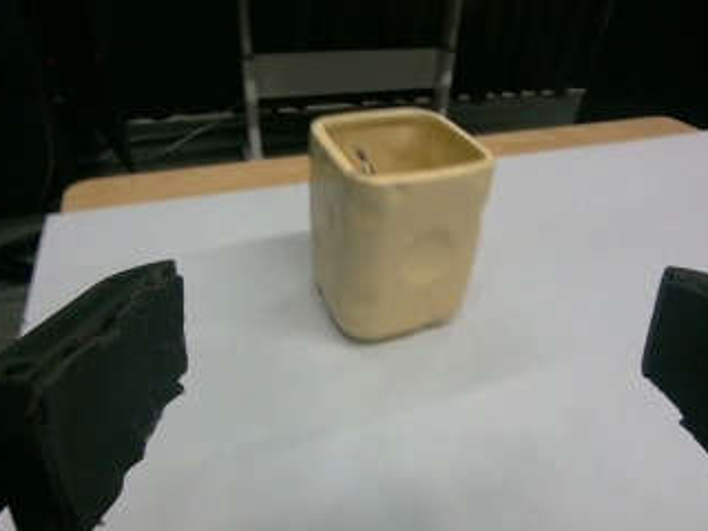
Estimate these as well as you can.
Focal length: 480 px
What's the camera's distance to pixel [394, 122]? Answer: 29.0 centimetres
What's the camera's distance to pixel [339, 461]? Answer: 22.7 centimetres
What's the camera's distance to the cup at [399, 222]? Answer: 23.2 centimetres
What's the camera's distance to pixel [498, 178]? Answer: 46.8 centimetres
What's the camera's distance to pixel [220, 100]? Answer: 213.1 centimetres
